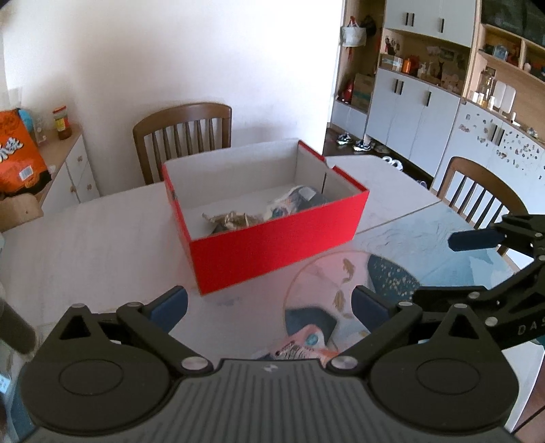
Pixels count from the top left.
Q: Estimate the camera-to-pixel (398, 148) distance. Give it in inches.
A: 89.0
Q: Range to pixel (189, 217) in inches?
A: 18.3
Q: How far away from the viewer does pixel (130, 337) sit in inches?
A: 3.0
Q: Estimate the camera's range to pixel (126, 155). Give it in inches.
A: 40.4
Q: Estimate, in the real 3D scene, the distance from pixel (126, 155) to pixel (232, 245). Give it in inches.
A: 40.2
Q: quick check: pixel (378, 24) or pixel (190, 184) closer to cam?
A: pixel (190, 184)
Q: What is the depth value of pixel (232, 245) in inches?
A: 11.9
